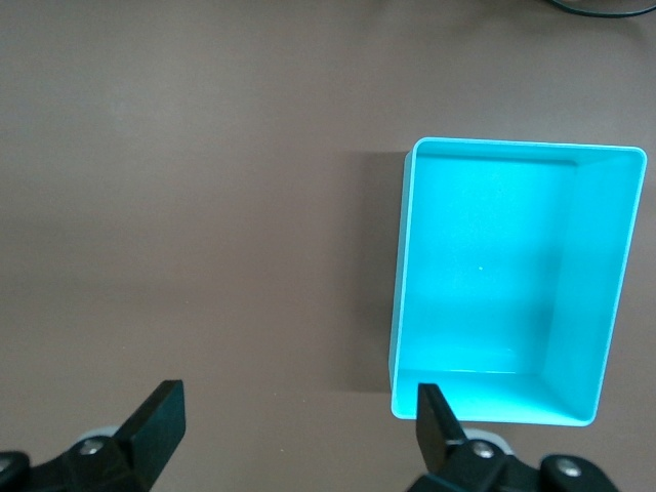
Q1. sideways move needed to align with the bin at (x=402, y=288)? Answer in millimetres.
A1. right: 90

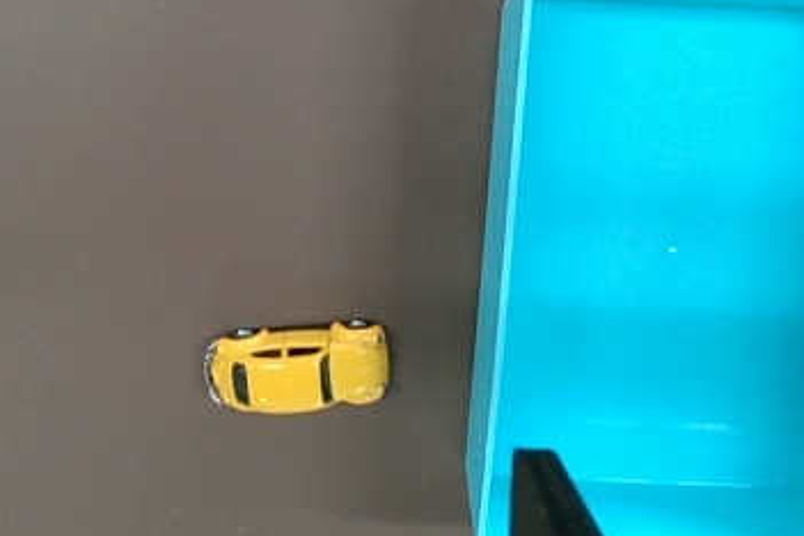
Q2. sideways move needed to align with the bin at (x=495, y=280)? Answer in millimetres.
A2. right: 102

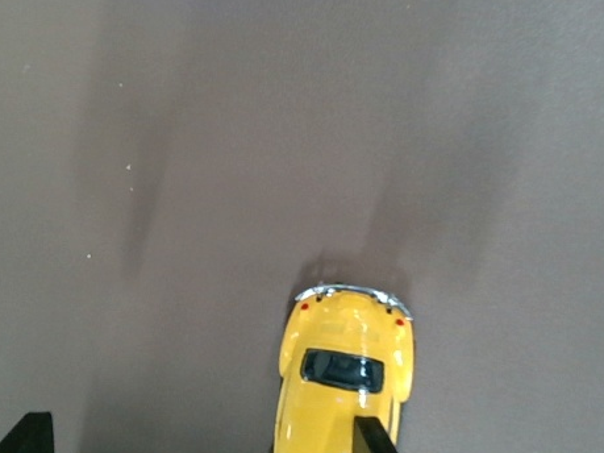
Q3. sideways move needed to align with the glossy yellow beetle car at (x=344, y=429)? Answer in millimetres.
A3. right: 44

